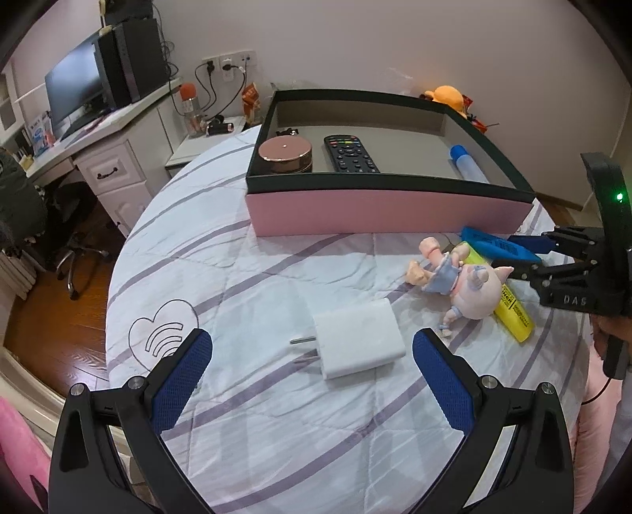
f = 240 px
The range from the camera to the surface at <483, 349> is 14 cm.
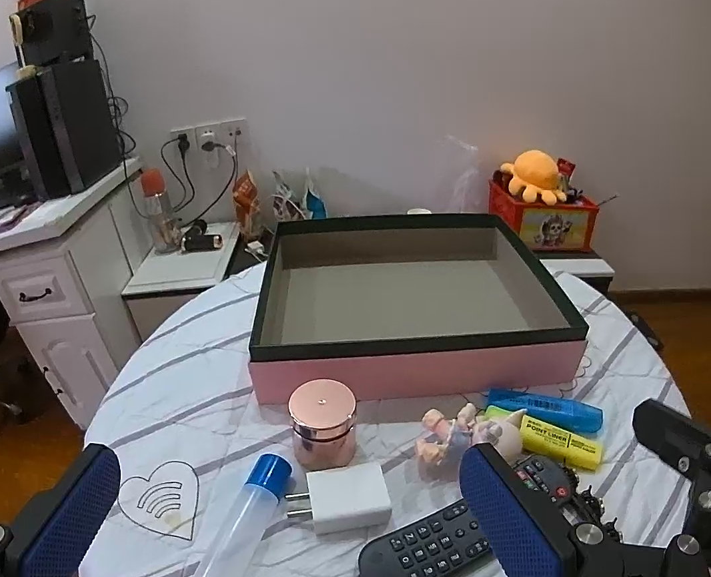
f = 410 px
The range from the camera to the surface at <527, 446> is 27 cm.
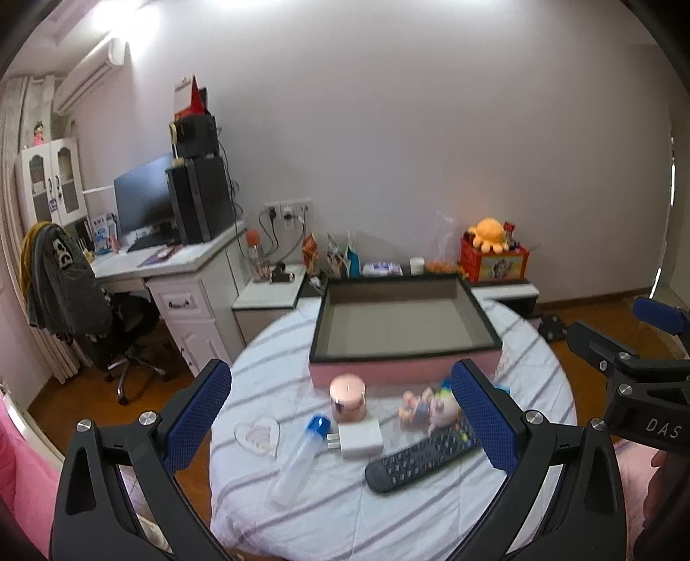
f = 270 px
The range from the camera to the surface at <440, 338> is 43 cm.
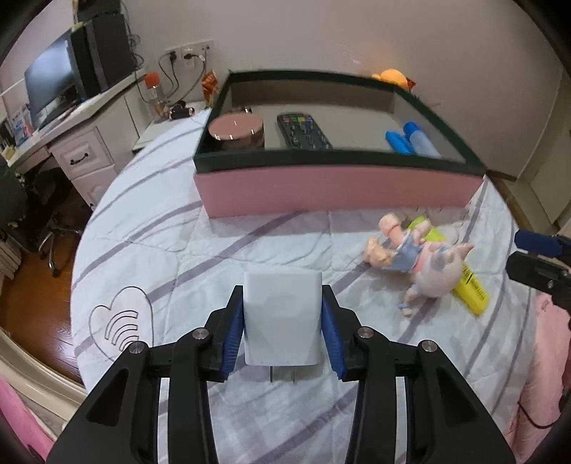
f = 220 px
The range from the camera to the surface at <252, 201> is 16 cm.
